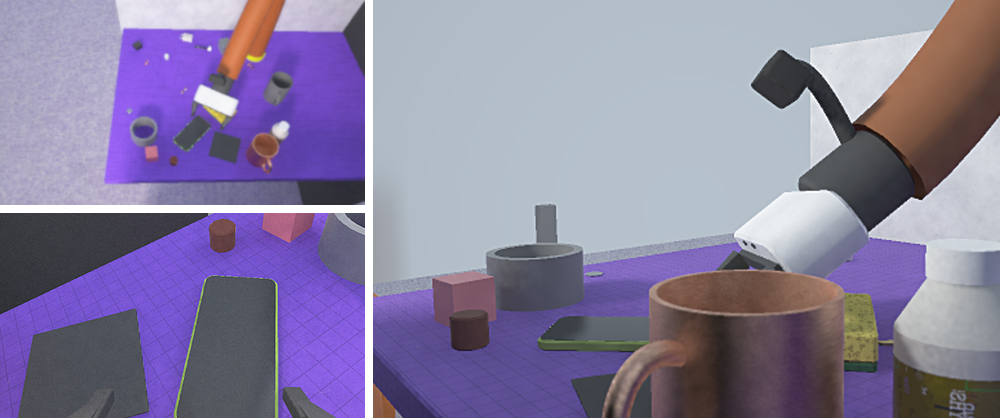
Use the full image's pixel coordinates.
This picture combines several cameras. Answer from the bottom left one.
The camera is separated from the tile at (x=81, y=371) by 0.212 meters.
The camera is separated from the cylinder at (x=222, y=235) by 0.256 meters.
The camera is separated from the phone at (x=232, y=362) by 0.190 meters.
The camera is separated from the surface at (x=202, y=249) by 0.284 meters.
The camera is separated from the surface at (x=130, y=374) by 0.204 meters.
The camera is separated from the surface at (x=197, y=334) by 0.209 meters.
